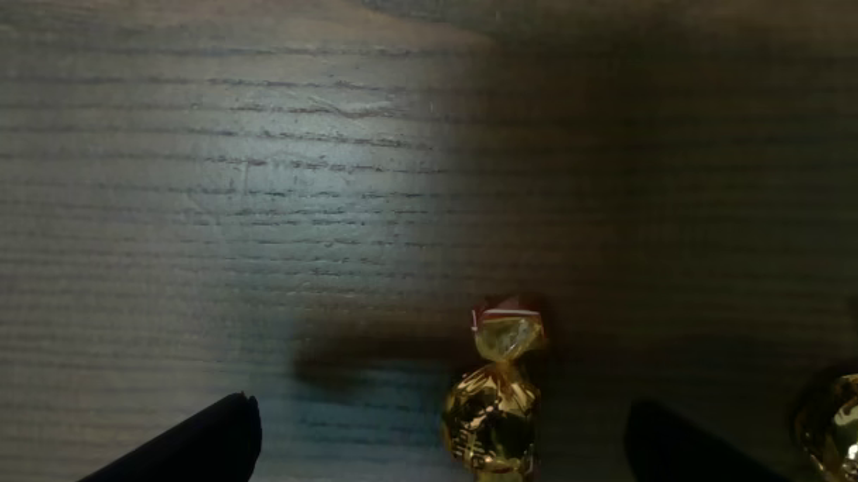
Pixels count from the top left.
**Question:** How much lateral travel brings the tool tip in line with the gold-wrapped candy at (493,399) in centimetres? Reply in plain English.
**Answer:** That's 0.9 cm to the right.

